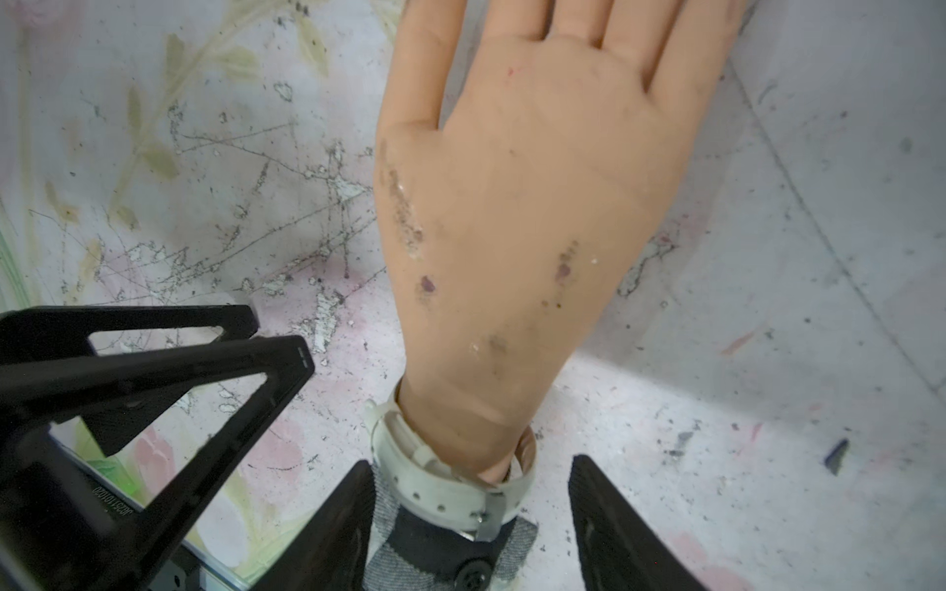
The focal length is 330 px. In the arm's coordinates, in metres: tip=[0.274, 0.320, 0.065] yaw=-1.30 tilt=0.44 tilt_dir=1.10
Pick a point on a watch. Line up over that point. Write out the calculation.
Watch: at (450, 491)
Going straight down, the gripper lands at: (470, 478)
Gap right in the picture ≈ -0.004 m
Gap up in the picture ≈ 0.001 m
Picture right, in the arm's axes = (cos(yaw), sin(yaw)) = (cos(-1.30), sin(-1.30)) = (0.267, -0.964)
Picture up, in the arm's axes = (-sin(yaw), cos(yaw)) = (0.964, 0.267)
Move = gap right × picture right + gap up × picture up = -0.004 × (0.267, -0.964) + 0.001 × (0.964, 0.267) = (0.000, 0.004) m
Goal = tip + move = (0.274, 0.320) + (0.000, 0.004) = (0.274, 0.324) m
Distance to move = √(0.000² + 0.004²) = 0.004 m
Lined up before the move (within 0.02 m)? 0.004 < 0.02, so yes
